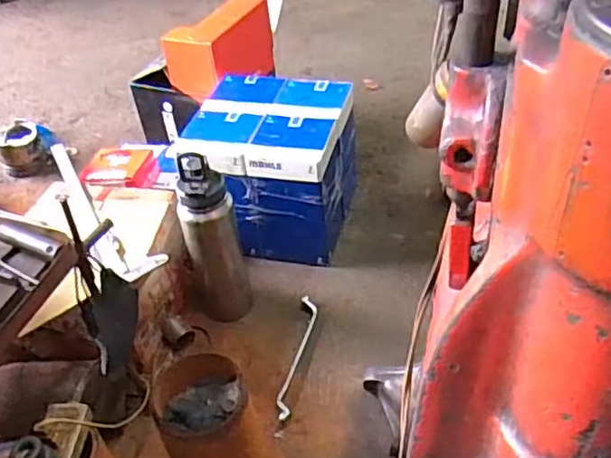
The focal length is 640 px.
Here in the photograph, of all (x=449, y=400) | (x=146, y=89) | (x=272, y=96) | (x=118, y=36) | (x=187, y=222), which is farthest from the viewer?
(x=118, y=36)

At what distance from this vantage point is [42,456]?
2.018 ft

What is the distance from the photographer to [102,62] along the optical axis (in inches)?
67.46

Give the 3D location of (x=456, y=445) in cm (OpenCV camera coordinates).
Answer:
(9.1, 13.0, 38.5)

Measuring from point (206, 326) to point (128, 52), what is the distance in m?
1.056

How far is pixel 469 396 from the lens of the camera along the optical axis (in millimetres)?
357

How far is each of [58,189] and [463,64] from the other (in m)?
0.852

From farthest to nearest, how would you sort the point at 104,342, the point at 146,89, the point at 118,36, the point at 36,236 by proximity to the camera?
the point at 118,36 > the point at 146,89 > the point at 104,342 > the point at 36,236

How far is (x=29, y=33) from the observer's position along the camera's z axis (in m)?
1.864

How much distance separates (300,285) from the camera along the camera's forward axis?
1049 mm

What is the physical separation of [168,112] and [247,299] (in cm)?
44.6

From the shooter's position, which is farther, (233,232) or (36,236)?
(233,232)

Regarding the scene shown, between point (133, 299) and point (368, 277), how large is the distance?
16.09 inches

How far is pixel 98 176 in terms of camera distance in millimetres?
1043

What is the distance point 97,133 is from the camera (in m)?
1.461

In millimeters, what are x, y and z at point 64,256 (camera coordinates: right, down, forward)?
(-224, 26, 593)

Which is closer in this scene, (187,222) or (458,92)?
(458,92)

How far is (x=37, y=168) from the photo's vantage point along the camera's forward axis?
135.1 cm

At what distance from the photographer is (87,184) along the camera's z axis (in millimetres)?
1012

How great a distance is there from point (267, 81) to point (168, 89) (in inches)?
8.87

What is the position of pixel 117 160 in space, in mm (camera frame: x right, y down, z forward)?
(-321, -116, 1087)

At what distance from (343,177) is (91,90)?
0.830 m

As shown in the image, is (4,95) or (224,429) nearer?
(224,429)
